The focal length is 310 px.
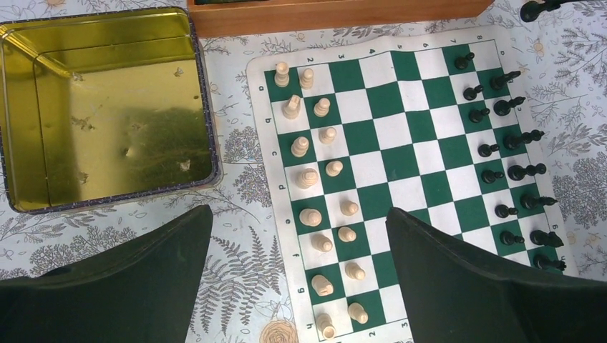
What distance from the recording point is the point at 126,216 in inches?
12.23

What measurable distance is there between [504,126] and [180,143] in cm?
37.8

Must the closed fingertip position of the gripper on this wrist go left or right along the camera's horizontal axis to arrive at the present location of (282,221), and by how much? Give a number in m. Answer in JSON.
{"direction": "left", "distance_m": 0.022}

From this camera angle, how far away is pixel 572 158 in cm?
38.0

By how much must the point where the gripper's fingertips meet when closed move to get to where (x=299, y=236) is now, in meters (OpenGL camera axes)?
(-0.004, -0.047, -0.178)

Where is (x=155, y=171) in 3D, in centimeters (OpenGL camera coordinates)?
(-15.4, 0.4, -31.5)

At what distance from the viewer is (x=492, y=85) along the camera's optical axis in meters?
0.374

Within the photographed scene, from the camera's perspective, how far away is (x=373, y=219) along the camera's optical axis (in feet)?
1.112

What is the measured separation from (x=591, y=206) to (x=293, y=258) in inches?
14.67

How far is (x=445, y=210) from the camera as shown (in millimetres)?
350

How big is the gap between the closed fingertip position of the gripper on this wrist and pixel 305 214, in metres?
0.170

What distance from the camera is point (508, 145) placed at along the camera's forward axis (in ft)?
1.193

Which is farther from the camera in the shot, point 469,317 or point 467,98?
point 467,98

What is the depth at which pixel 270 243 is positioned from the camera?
1.065ft

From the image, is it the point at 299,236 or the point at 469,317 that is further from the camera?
the point at 299,236

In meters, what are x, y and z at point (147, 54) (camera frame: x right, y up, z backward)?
(-0.170, 0.129, -0.327)

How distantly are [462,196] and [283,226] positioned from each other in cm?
20.9

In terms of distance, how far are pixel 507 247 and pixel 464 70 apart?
0.218 metres

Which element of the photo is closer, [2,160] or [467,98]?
[2,160]

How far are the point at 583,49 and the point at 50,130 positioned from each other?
2.108ft

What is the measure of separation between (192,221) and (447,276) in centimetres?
9.2

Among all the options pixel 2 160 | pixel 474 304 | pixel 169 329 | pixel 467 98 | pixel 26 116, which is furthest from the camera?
pixel 467 98

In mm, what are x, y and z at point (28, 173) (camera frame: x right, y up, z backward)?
(-253, 2, -278)

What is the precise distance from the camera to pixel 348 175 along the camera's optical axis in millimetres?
341

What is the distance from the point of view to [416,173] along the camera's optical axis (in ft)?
1.151

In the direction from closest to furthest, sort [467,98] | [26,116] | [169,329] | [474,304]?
[474,304]
[169,329]
[26,116]
[467,98]

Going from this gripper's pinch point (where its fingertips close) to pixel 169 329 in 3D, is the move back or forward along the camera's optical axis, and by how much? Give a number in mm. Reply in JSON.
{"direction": "back", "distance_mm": 48}
